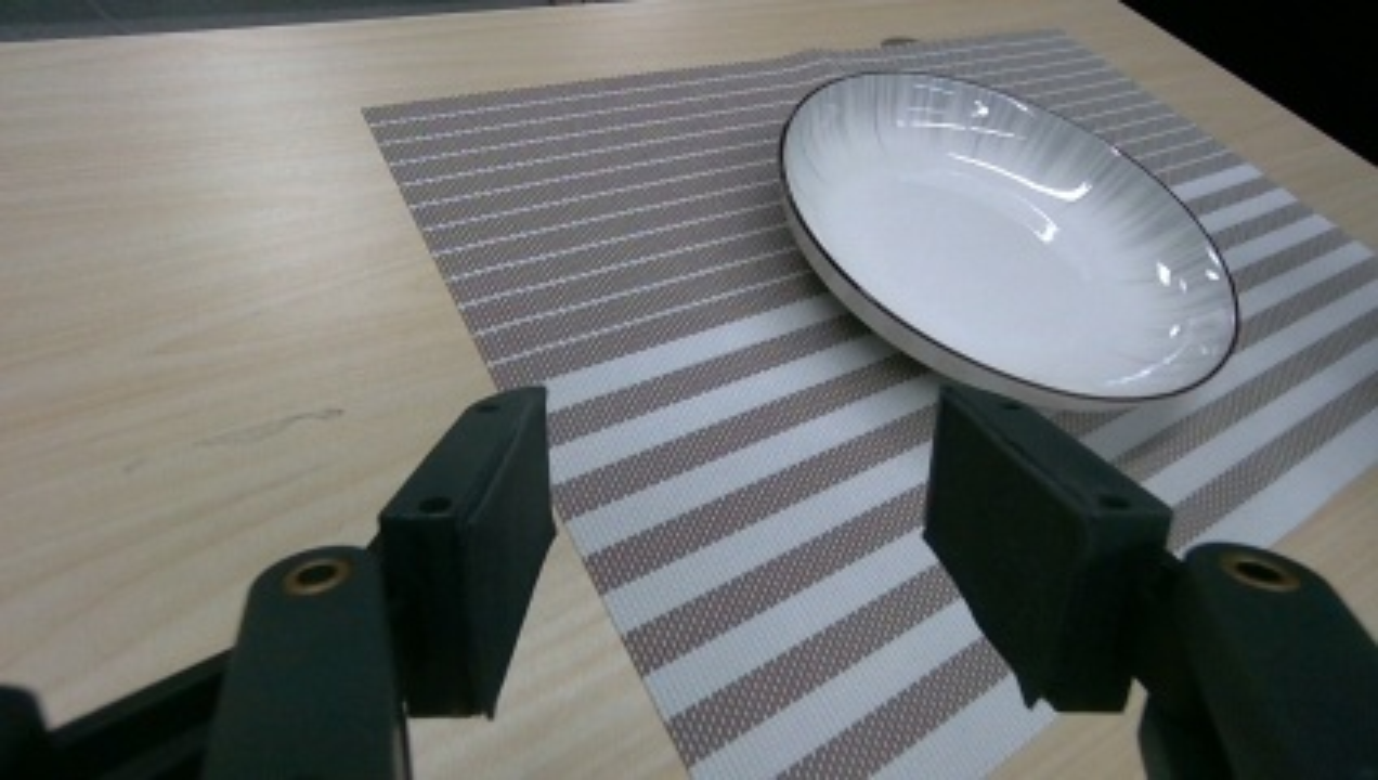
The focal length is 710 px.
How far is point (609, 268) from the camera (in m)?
0.26
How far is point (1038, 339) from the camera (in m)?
0.28
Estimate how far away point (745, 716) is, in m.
0.17
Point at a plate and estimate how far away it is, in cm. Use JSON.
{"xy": [992, 235], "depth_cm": 30.9}
